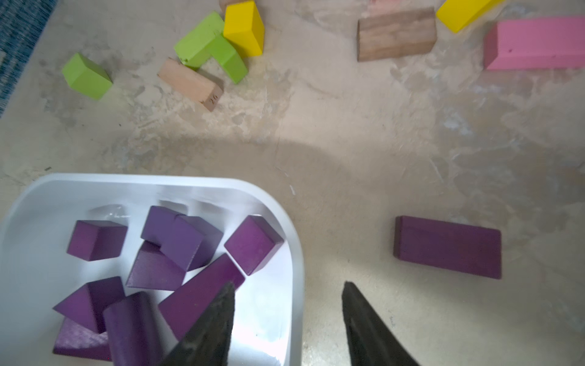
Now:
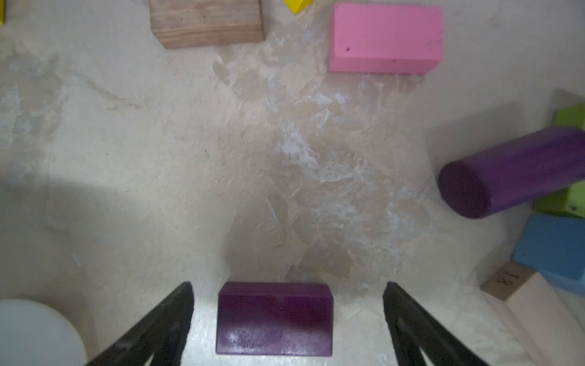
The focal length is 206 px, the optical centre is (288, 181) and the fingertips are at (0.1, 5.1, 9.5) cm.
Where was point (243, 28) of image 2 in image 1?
[421, 44]
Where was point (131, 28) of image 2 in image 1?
[334, 52]
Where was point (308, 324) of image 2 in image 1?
[477, 252]
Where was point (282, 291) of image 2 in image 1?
[452, 226]
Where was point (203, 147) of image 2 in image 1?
[381, 122]
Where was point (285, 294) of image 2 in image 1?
[454, 228]
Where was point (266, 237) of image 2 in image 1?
[430, 188]
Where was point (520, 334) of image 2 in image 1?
out of view
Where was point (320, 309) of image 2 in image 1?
[489, 241]
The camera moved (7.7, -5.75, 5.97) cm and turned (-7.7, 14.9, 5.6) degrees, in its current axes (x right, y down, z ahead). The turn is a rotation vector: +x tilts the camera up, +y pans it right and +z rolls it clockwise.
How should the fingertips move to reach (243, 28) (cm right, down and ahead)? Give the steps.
In image 1: (421, 44)
Lens distortion: small
Corrected for the turn = (421, 44) rotated by (7.7, -14.9, -5.6) degrees = (350, 10)
Disparity in x = 350 - 243 = 107 px
Pixels from centre = 350 - 288 = 62 px
Depth = (focal length · move right - pixels from centre · move ahead) / disparity = (206 · 7.7 - 62 · 5.97) / 107 = (1586.2 - 370.14) / 107 = 1216.06 / 107 = 11.4 cm
Right of the camera ≈ -2.5 cm
Down from the camera ≈ -7.9 cm
Offset = (right, down, depth) - fingertips = (-2.5, -7.9, 11.4) - (0.1, 5.1, 9.5) = (-2.6, -13.0, 1.9) cm
Between the fingers? no
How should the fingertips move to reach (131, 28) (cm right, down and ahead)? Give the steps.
In image 1: (334, 52)
Lens distortion: small
Corrected for the turn = (334, 52) rotated by (7.7, -14.9, -5.6) degrees = (266, 11)
Disparity in x = 266 - 131 = 135 px
Pixels from centre = 266 - 288 = -22 px
Depth = (focal length · move right - pixels from centre · move ahead) / disparity = (206 · 7.7 - (-22) · 5.97) / 135 = (1586.2 - (-131.34)) / 135 = 1717.54 / 135 = 12.7 cm
Right of the camera ≈ -9.8 cm
Down from the camera ≈ -8.8 cm
Offset = (right, down, depth) - fingertips = (-9.8, -8.8, 12.7) - (0.1, 5.1, 9.5) = (-9.9, -13.9, 3.2) cm
Between the fingers? no
